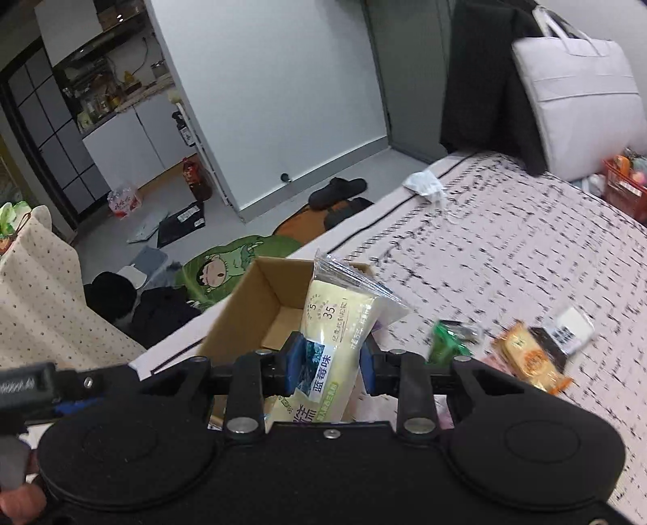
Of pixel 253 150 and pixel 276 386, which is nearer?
pixel 276 386

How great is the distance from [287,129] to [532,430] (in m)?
1.428

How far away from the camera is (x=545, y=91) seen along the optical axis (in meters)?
0.377

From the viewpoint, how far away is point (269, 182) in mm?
1396

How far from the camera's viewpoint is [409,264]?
41.9 cm

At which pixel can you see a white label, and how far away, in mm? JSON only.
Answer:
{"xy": [566, 330], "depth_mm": 257}

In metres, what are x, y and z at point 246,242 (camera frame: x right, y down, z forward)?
(-0.378, -0.103, 1.306)

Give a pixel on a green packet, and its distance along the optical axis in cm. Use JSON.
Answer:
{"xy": [445, 339], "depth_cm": 29.6}

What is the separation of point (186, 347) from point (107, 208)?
260.6 cm

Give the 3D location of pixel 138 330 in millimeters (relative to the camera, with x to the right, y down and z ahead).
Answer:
(-678, 231, 890)

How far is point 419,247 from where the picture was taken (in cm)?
44.1

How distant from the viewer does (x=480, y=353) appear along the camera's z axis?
0.994 feet

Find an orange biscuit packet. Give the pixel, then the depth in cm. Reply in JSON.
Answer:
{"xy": [530, 359], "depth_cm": 25.7}

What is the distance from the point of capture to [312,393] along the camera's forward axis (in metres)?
0.123

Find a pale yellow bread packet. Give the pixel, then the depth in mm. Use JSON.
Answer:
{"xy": [337, 315], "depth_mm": 131}

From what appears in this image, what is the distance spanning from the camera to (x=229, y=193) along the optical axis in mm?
1331

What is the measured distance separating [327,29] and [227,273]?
3.923ft

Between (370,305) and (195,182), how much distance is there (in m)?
1.744

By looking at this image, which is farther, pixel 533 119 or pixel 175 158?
pixel 175 158

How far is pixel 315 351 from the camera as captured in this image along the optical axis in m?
0.127
